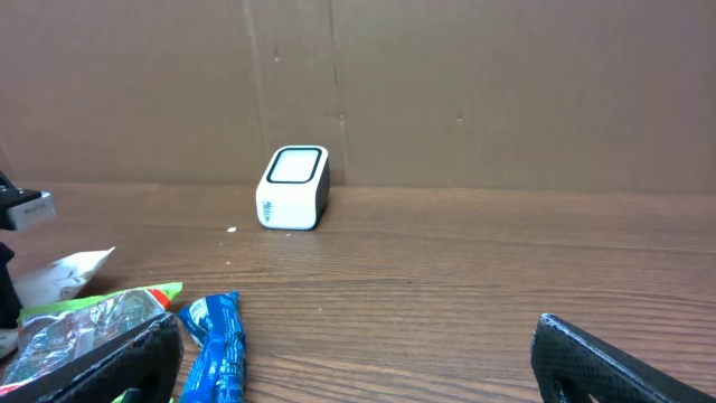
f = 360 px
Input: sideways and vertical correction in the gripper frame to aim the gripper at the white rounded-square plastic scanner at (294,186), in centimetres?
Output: 8.8 cm to the left, 12.6 cm down
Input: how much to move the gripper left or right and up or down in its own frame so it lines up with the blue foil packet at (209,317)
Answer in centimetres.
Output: 12.5 cm to the left, 14.8 cm down
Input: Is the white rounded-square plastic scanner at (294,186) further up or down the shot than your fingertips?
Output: Up
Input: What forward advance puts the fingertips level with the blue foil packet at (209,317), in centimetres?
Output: Roughly 16.6 cm
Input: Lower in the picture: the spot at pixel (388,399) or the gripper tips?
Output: The spot at pixel (388,399)
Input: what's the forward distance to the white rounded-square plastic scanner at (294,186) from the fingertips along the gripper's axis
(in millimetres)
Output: Roughly 407 mm
